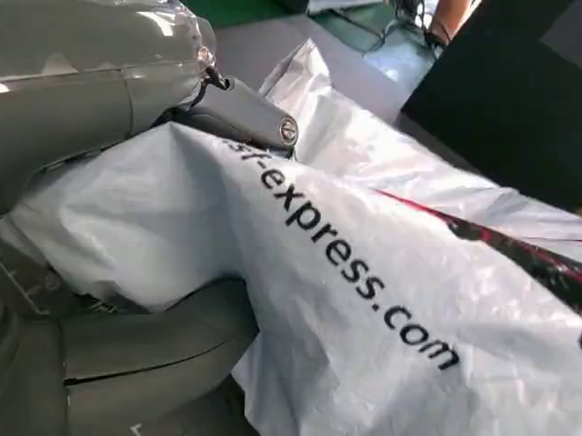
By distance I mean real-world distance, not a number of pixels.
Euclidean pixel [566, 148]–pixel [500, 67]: 6.5 cm
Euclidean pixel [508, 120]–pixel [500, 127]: 0.6 cm
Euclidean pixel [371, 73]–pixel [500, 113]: 11.4 cm
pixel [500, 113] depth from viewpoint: 26.5 cm
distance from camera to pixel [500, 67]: 25.5 cm
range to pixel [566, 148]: 25.1 cm
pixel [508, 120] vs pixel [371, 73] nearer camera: pixel [508, 120]
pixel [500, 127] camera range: 26.8 cm
